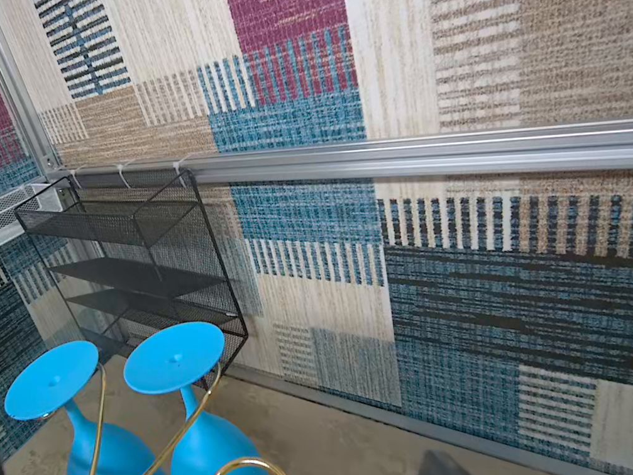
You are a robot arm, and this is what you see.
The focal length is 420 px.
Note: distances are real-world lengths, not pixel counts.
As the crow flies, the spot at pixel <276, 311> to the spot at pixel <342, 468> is 23.1 cm.
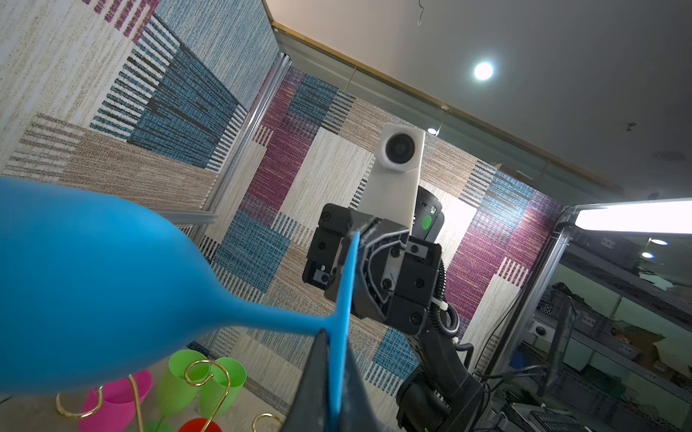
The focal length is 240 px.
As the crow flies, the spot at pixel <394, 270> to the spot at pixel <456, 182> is 69.2 cm.
